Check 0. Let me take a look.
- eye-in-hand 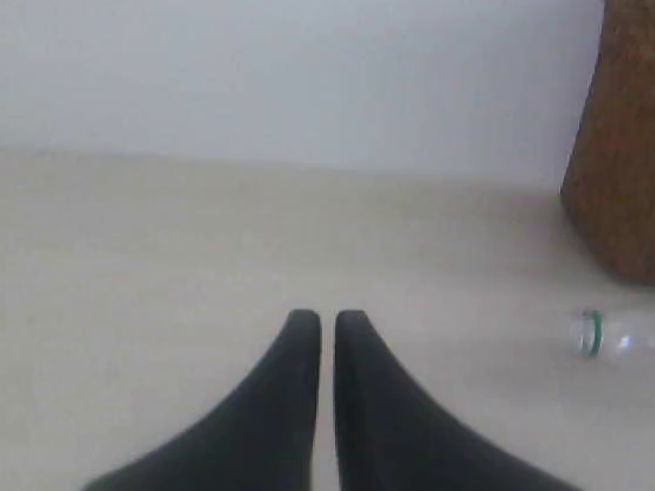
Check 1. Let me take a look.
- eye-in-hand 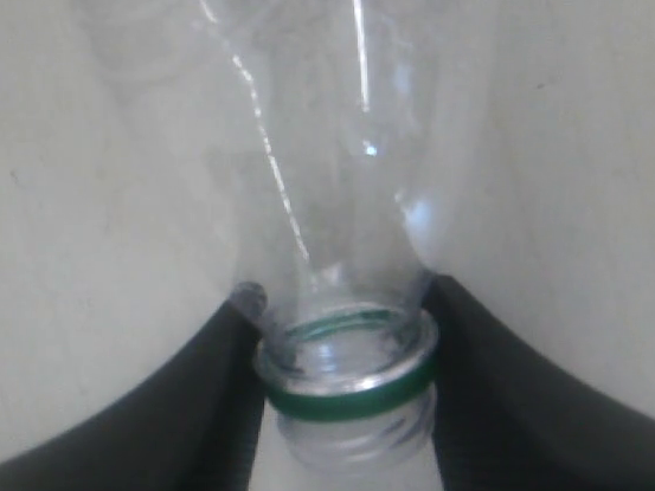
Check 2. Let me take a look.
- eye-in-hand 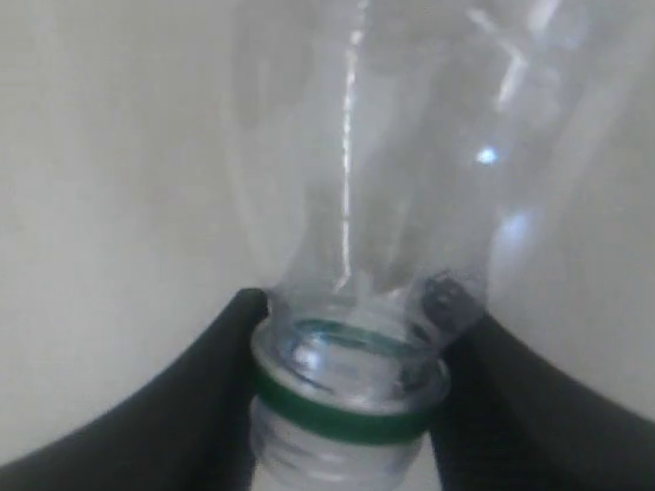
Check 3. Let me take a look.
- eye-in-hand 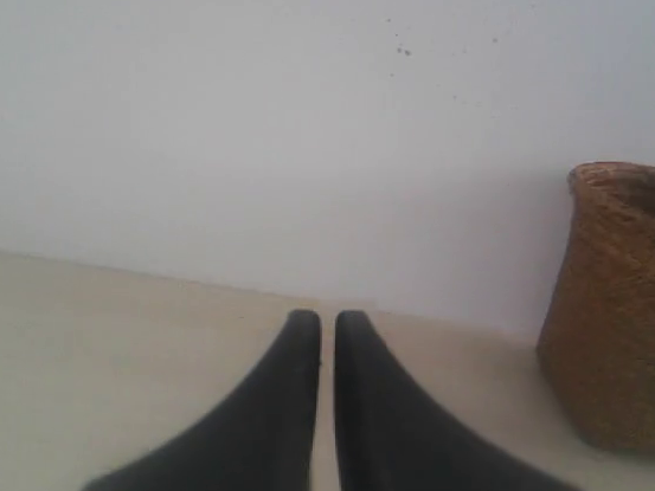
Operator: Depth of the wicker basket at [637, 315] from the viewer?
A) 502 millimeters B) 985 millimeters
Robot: A) 502 millimeters
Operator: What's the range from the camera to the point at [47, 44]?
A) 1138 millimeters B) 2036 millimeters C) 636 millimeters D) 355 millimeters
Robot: C) 636 millimeters
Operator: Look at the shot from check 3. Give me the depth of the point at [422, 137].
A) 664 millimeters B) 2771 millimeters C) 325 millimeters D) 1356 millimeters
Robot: A) 664 millimeters
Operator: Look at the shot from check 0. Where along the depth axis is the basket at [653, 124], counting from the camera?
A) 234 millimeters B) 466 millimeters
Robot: B) 466 millimeters
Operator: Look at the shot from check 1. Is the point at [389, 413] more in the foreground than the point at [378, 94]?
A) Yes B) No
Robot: A) Yes
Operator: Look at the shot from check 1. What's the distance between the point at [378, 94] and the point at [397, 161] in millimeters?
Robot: 16 millimeters.
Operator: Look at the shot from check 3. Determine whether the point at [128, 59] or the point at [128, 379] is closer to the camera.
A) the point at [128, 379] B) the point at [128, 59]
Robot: A) the point at [128, 379]
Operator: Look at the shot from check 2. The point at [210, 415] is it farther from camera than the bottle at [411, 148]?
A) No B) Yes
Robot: A) No
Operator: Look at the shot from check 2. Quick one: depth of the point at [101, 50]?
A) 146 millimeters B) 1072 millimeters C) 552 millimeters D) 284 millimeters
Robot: A) 146 millimeters
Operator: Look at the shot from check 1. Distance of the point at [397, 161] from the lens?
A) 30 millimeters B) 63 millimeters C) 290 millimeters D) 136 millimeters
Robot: D) 136 millimeters
